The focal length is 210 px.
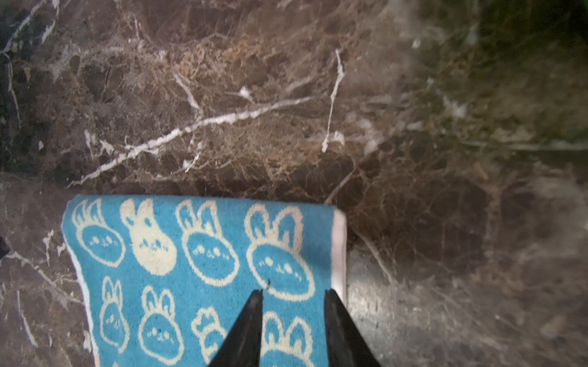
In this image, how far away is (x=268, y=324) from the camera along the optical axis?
0.144 meters

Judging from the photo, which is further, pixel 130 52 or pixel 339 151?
pixel 130 52

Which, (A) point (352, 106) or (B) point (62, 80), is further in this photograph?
(B) point (62, 80)

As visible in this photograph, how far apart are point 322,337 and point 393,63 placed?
0.521ft

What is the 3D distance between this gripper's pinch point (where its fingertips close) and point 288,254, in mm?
35

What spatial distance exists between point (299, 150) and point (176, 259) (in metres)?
0.130

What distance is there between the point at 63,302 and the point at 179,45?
30.6 centimetres

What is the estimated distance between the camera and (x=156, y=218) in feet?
0.515

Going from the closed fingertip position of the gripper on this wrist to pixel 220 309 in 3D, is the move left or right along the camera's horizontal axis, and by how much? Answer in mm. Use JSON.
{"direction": "left", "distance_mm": 53}

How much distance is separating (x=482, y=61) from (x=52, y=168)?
1.241 ft

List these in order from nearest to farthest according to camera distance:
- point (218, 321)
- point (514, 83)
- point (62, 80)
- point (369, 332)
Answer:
point (514, 83) < point (369, 332) < point (218, 321) < point (62, 80)

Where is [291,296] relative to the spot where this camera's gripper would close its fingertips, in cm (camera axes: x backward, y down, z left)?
(-4.2, 2.0, -0.1)

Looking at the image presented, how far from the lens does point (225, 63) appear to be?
0.145 m

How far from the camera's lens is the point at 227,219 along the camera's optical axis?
13.6 cm

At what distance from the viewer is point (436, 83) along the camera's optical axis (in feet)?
0.349

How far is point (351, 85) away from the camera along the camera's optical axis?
4.71 inches

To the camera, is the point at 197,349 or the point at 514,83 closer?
the point at 514,83

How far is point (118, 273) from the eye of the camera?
19.1cm

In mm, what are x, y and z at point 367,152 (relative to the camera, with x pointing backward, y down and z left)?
(-120, -17, -44)

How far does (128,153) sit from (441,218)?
0.242 meters

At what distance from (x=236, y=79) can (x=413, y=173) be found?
12.6 cm

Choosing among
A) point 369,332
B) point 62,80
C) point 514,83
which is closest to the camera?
point 514,83

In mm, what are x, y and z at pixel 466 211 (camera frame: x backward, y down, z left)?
(-107, 14, -90)

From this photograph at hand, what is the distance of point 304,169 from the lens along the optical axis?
0.133 meters

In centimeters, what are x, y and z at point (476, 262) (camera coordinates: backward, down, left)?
(-10.8, 3.9, -9.6)

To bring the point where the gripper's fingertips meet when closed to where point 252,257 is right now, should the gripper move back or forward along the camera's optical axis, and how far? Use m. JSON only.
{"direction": "forward", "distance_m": 0.045}

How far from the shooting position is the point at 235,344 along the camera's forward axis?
6.4cm
